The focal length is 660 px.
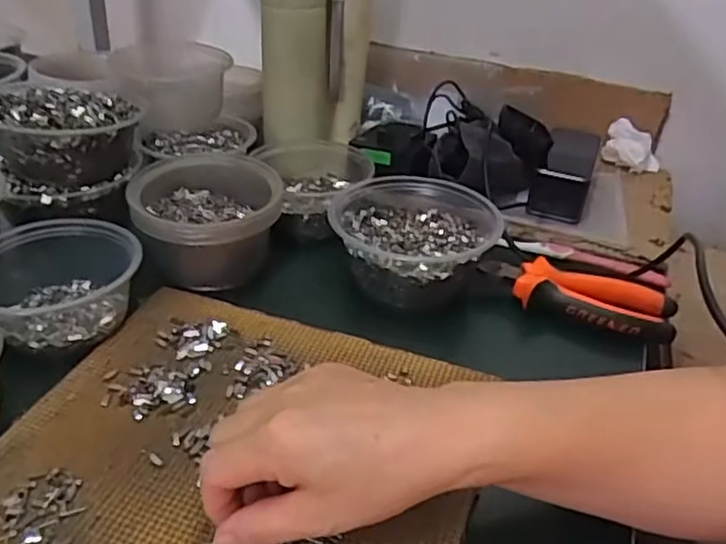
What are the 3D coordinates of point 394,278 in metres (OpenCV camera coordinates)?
(0.024, 0.005, 0.494)

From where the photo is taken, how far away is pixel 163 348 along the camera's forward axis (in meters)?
0.447

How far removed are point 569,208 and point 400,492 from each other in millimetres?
416

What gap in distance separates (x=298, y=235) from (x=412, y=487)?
0.319 m

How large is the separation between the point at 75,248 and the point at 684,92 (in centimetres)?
61.3

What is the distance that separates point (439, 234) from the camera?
1.821ft

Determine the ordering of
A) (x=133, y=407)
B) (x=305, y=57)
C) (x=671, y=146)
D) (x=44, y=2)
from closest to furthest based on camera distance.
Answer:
1. (x=133, y=407)
2. (x=305, y=57)
3. (x=671, y=146)
4. (x=44, y=2)

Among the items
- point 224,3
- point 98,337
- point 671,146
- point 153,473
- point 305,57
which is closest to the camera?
point 153,473

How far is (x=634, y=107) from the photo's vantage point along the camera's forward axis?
0.737m

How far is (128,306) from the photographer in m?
0.482

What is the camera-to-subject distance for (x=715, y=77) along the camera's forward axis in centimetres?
66.5

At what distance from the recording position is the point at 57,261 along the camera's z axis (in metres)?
0.496

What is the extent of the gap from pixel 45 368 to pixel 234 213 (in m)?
0.176

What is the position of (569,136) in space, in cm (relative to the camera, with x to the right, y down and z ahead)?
(21.4, -14.0, 68.2)

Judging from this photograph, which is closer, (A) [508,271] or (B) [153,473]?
(B) [153,473]

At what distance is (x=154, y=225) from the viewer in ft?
1.543

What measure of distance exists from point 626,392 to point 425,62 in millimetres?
565

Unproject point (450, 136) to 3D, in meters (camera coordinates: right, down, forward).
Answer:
(0.088, -0.137, 0.659)

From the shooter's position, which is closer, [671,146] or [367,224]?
[367,224]

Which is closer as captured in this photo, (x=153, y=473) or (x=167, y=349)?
(x=153, y=473)

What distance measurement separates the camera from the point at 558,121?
2.591 feet

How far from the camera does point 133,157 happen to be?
0.595m

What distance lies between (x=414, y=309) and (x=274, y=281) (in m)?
0.139
